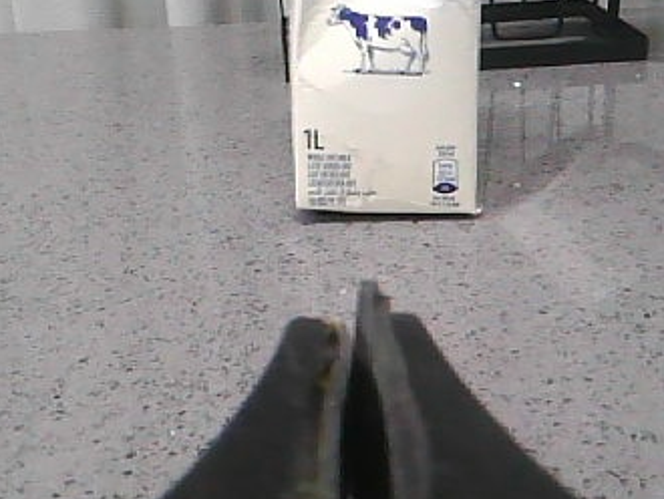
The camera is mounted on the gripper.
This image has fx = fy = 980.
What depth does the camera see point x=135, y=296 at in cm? 36 cm
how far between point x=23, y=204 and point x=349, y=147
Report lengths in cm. 16 cm
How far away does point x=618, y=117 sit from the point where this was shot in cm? 50 cm
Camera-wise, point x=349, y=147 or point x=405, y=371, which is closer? point x=405, y=371
